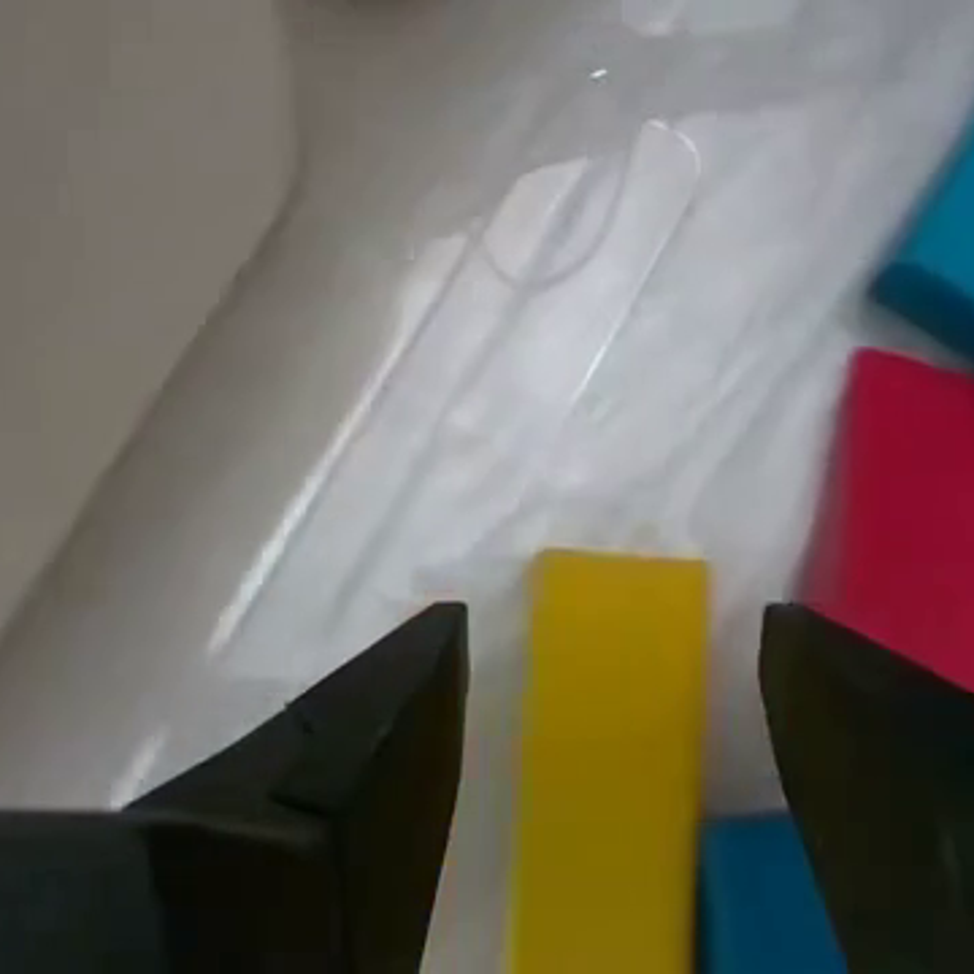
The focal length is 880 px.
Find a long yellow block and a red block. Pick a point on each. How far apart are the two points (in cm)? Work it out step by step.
Long yellow block: at (601, 745), depth ≈ 12.4 cm
Red block: at (929, 542), depth ≈ 13.0 cm
Offset in the image plane ≈ 5.7 cm
Depth offset = 13.0 - 12.4 = 0.6 cm
Distance = √(offset in the image plane² + depth offset²) = √(5.7² + 0.6²) = 5.7 cm
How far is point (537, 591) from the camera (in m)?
0.128
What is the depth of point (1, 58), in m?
0.070
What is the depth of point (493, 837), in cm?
13.6
